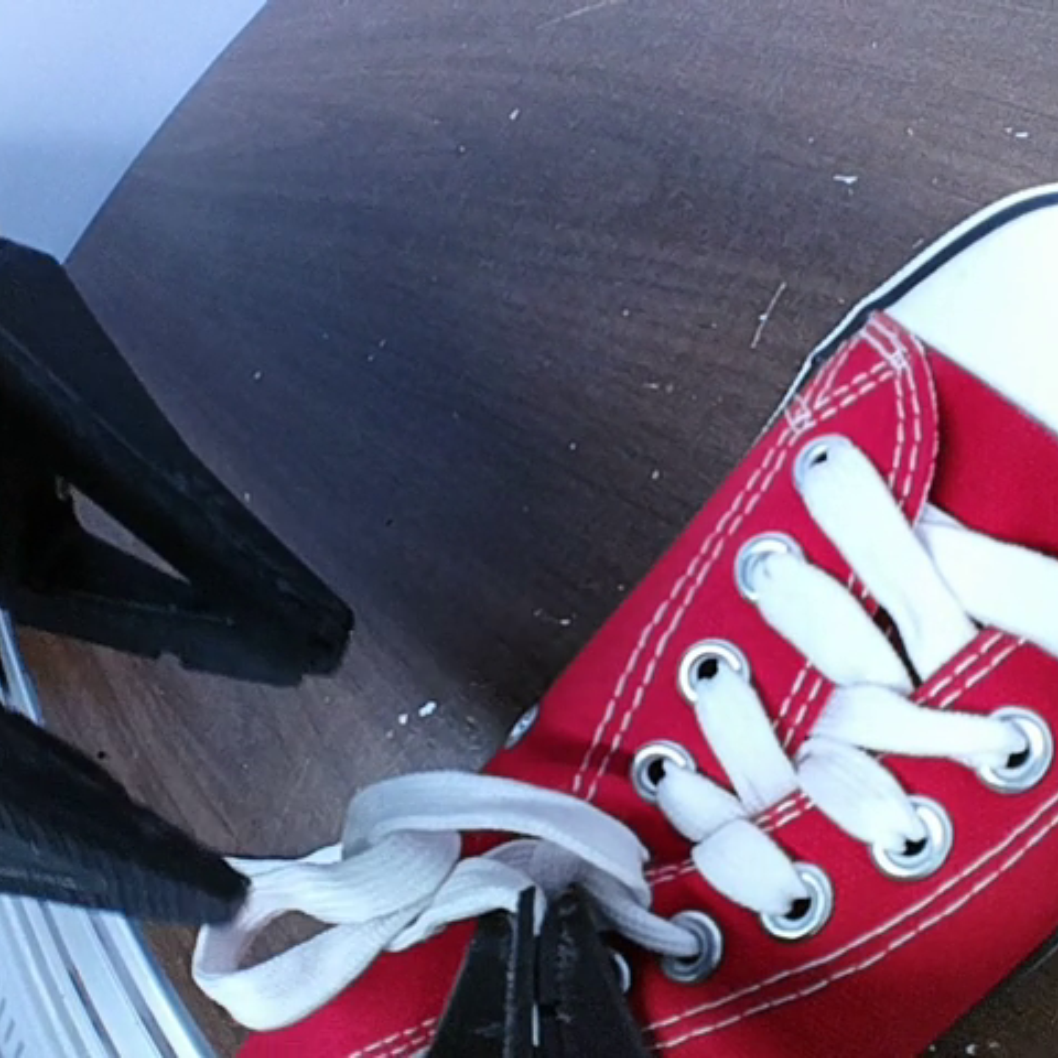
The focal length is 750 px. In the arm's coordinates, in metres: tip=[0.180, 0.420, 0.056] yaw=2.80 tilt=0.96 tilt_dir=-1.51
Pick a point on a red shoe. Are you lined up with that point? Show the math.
Red shoe: pixel (882, 803)
Spot straight below the gripper: (654, 900)
Error right in the picture: about 0.046 m
Error up in the picture: about 0.013 m
Picture right, in the arm's axes = (cos(yaw), sin(yaw)) = (cos(2.80), sin(2.80)) = (-0.942, 0.335)
Picture up, in the arm's axes = (-sin(yaw), cos(yaw)) = (-0.335, -0.942)
Move = error right * picture right + error up * picture up = 0.046 * (-0.942, 0.335) + 0.013 * (-0.335, -0.942) = (-0.048, 0.003) m
New position = tip + move = (0.180, 0.420) + (-0.048, 0.003) = (0.132, 0.423) m
Length of the move = sqrt((-0.048)^2 + 0.003^2) = 0.048 m
Lined up (within 0.02 m)? 0.048 >= 0.02, so no
